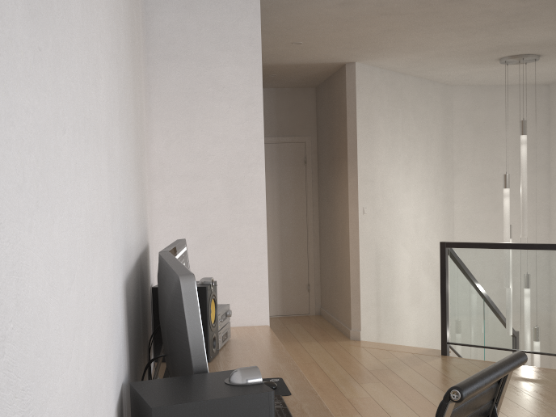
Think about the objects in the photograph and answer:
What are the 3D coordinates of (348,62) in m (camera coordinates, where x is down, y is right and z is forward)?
(-1.40, 0.68, 6.97)

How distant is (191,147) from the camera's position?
379cm

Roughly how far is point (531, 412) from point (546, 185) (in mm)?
4908

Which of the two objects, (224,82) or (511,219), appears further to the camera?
(511,219)

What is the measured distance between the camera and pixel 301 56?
21.7ft

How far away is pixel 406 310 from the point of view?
25.5 ft

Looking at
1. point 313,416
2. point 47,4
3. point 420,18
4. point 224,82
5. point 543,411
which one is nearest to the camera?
point 47,4

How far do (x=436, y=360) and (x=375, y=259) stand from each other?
142 centimetres

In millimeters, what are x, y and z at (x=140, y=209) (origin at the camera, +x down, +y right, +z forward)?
(4, -472, 2443)

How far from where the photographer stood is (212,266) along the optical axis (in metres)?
3.81

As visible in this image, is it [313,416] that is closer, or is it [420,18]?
[313,416]

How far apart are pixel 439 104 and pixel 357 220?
226 cm

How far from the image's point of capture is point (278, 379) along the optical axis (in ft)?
8.86

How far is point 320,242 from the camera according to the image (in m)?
8.50

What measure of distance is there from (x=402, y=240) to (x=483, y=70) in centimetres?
199

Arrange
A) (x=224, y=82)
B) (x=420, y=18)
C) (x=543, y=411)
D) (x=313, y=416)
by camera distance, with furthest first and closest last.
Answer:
(x=420, y=18) → (x=543, y=411) → (x=224, y=82) → (x=313, y=416)

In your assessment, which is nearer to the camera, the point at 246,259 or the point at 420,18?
the point at 246,259

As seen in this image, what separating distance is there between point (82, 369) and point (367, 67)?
6.54m

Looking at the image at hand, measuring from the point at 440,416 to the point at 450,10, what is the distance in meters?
3.99

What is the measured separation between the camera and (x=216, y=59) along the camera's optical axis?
12.5ft

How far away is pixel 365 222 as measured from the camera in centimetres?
709

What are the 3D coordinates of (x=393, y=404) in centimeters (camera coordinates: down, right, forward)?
(134, 79, 486)

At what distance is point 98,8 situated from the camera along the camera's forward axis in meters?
1.30
